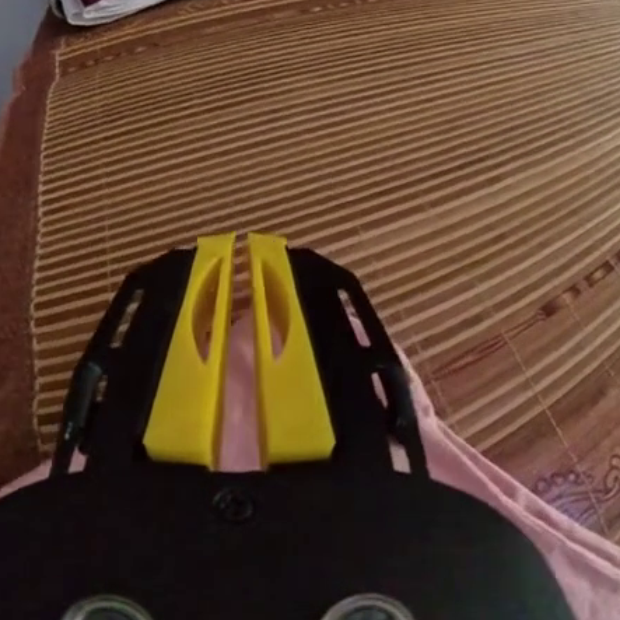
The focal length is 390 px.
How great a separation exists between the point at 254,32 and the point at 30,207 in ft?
1.273

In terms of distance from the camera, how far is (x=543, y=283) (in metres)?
0.314

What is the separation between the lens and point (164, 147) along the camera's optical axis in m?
0.359

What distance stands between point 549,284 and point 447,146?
0.170 metres

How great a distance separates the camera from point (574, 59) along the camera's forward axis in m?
0.461

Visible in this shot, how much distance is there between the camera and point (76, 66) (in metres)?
0.425

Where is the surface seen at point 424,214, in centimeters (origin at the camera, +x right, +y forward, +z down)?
(10.2, 33.7, -7.8)

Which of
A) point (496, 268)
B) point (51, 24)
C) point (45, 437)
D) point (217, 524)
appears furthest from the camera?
point (51, 24)

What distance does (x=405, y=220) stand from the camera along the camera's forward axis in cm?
33.3

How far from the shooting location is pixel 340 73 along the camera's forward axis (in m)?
0.418

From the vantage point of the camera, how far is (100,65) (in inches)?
16.65

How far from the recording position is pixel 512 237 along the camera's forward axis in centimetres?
33.1

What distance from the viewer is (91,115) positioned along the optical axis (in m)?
0.377

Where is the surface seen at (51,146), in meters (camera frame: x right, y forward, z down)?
(-0.292, 0.354, -0.172)

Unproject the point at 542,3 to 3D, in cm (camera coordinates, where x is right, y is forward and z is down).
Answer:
(48.7, 54.4, -52.9)

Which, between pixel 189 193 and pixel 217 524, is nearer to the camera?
pixel 217 524

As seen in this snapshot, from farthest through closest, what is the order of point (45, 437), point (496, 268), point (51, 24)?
point (51, 24) → point (496, 268) → point (45, 437)

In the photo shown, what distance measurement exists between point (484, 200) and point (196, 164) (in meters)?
0.278

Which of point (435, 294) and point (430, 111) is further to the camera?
point (430, 111)

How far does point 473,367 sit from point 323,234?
0.156 m

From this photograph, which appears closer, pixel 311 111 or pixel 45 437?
pixel 45 437

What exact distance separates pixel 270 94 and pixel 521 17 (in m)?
0.497

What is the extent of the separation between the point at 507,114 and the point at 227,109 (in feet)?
1.077
